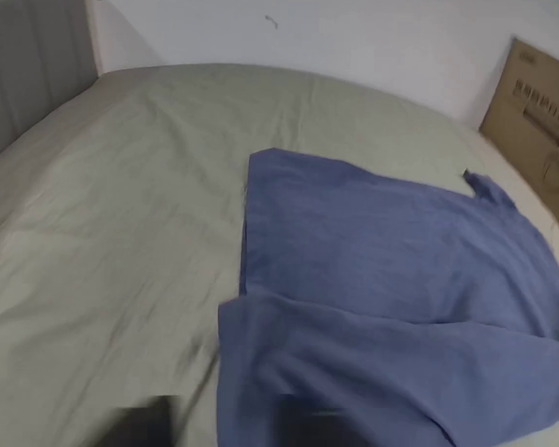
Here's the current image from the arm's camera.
whats closer to the camera point (x=65, y=71) or point (x=5, y=267)
Options: point (x=65, y=71) | point (x=5, y=267)
point (x=5, y=267)

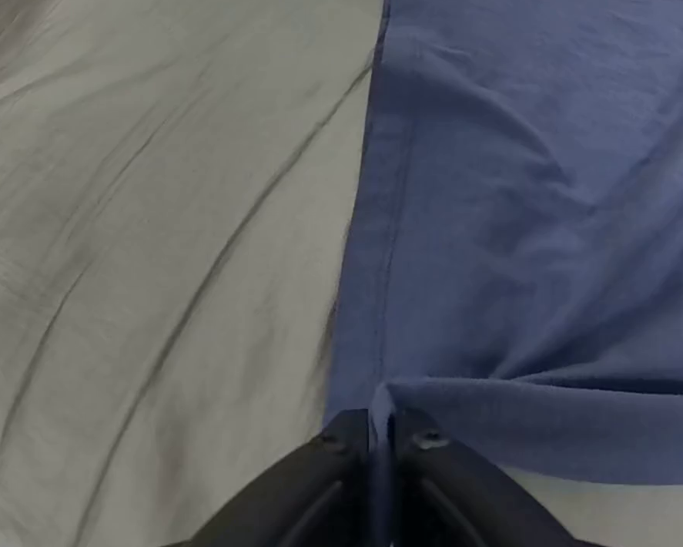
whats closer to the camera point (x=106, y=291) or point (x=28, y=35)
Options: point (x=106, y=291) | point (x=28, y=35)
point (x=106, y=291)

